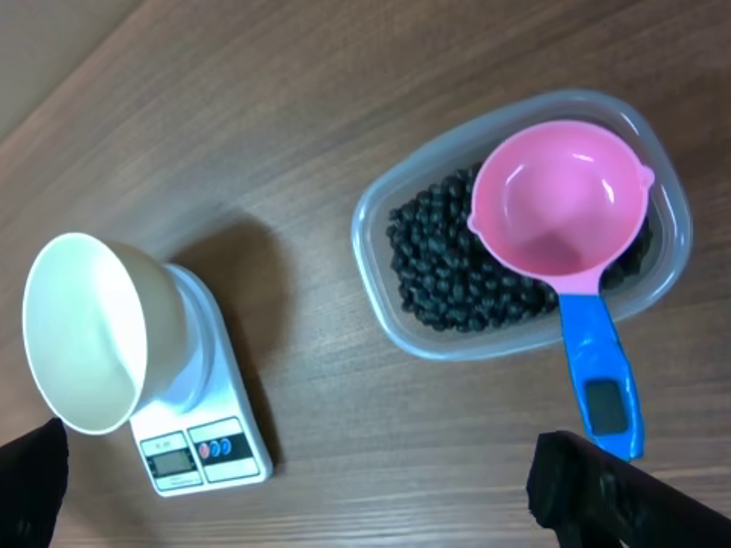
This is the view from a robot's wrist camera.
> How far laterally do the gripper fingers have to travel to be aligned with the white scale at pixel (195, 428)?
Left 4.1 inches.
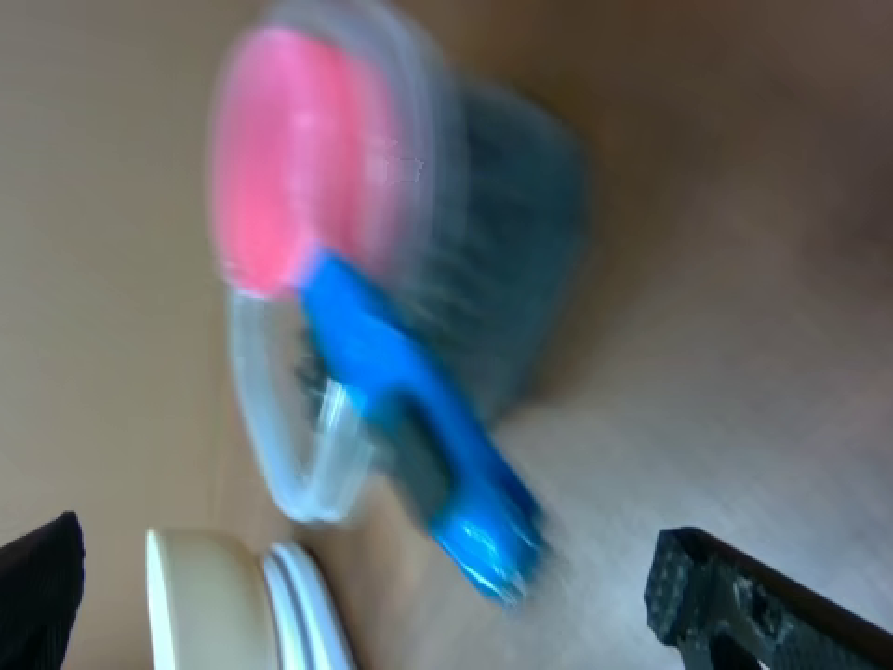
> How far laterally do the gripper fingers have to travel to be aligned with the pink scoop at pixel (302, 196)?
Left 0.7 inches.
